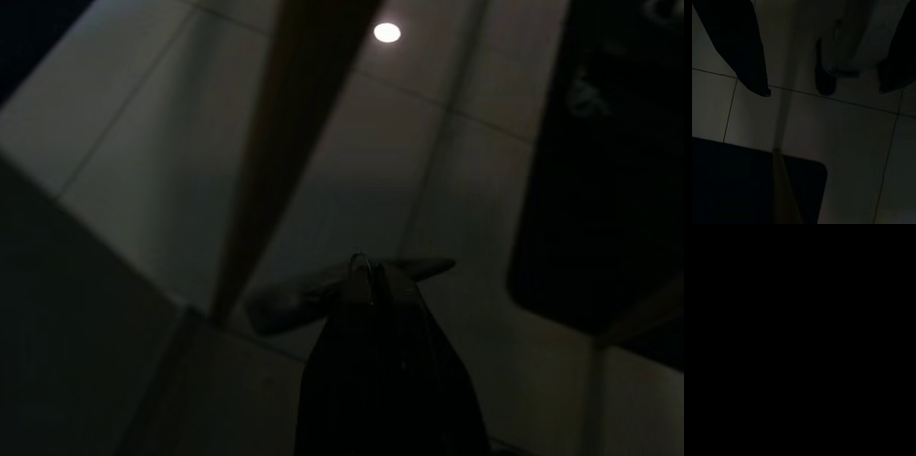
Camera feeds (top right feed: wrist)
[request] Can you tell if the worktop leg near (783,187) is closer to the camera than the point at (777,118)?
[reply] yes
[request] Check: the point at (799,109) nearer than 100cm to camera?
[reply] yes
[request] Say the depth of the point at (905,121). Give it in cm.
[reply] 65.9cm
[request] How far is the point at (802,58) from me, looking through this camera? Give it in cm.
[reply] 65.2cm
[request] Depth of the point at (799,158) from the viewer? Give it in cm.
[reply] 66.5cm
